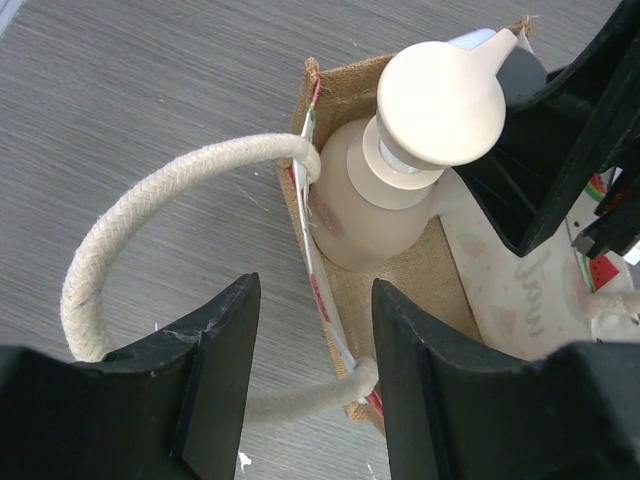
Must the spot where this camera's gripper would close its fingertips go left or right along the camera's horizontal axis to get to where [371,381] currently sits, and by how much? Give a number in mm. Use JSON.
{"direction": "right", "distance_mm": 24}

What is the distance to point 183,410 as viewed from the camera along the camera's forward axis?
2.70 inches

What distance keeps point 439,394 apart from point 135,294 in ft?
0.955

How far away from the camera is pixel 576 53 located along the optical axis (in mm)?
407

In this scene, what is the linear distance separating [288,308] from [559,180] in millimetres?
228

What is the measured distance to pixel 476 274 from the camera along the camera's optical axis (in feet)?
1.054

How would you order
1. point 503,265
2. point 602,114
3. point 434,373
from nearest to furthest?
point 434,373, point 602,114, point 503,265

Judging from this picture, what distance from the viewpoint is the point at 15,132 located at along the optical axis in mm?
317

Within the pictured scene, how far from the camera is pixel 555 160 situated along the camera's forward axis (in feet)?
0.469

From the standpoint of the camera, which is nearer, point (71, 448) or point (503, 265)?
point (71, 448)

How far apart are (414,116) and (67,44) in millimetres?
346

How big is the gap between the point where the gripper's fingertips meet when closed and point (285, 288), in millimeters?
176

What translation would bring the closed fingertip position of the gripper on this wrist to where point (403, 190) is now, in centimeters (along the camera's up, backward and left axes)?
(4.1, -3.3, -4.1)

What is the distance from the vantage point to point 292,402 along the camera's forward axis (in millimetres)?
150

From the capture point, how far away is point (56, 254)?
304 millimetres

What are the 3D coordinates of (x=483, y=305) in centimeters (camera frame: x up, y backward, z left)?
(-5.2, -32.0, -13.4)

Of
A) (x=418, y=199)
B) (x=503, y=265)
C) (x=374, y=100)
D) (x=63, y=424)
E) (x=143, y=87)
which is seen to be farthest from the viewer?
(x=143, y=87)

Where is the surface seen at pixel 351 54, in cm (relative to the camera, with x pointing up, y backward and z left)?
(17.8, -37.1, -3.0)

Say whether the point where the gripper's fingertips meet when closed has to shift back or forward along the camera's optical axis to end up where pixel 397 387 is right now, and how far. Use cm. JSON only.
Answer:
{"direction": "back", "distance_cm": 5.0}

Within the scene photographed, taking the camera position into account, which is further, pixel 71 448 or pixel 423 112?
pixel 423 112

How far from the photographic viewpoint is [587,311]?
0.220 meters

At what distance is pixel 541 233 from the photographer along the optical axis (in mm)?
154

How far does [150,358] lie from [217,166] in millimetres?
89

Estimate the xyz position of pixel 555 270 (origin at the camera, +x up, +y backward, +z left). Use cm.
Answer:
(-1.8, -24.6, -14.9)

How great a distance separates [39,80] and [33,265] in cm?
15.8

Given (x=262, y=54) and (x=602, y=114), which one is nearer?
(x=602, y=114)

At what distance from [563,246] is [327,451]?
0.738 feet
